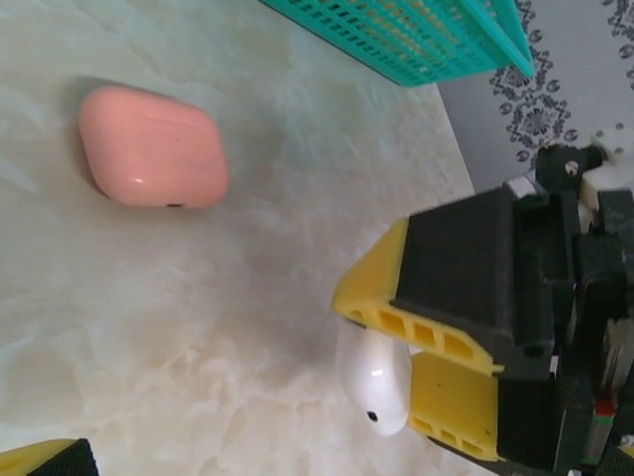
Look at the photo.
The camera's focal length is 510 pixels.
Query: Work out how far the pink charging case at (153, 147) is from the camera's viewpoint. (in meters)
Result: 0.187 m
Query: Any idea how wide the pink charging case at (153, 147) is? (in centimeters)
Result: 5.5 cm
